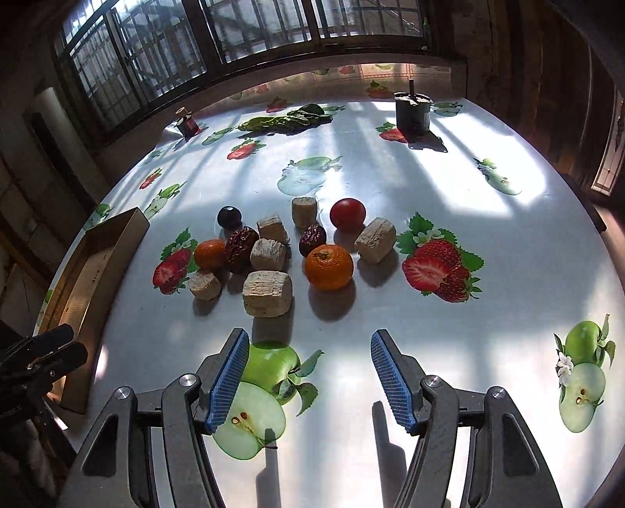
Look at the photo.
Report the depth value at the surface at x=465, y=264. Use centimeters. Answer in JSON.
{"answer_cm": 16.6}
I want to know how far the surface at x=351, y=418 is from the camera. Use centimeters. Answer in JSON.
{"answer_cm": 12.5}
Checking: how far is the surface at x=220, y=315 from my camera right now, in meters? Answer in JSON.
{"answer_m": 0.189}
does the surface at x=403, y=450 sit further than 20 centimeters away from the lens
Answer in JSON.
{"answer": false}
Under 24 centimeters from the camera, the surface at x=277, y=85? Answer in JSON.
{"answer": false}
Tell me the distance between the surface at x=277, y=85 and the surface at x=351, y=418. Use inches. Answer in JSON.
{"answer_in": 28.3}
